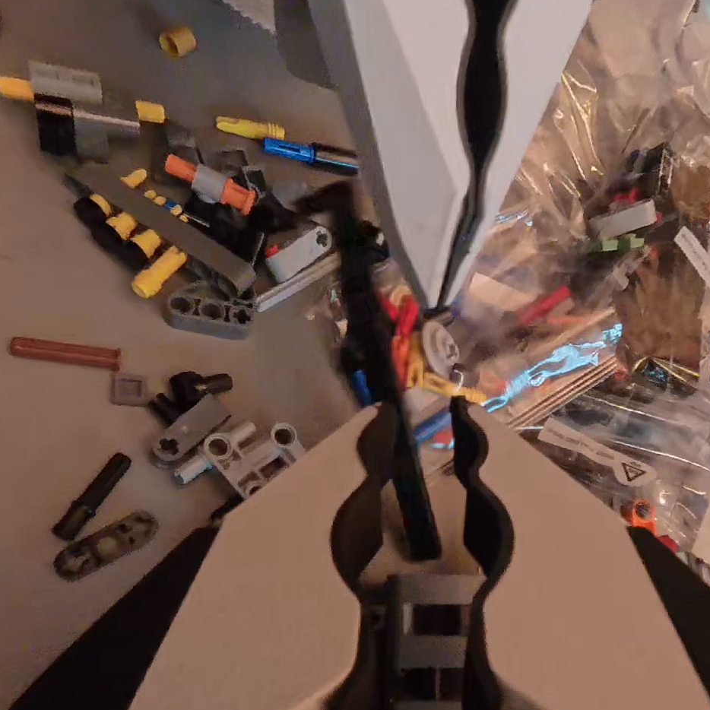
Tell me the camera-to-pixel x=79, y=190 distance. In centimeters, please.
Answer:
Depth: 19.0 centimetres.
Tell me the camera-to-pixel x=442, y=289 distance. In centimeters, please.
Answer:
Depth: 13.8 centimetres.
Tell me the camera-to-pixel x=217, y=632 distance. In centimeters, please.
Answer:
Depth: 7.4 centimetres.
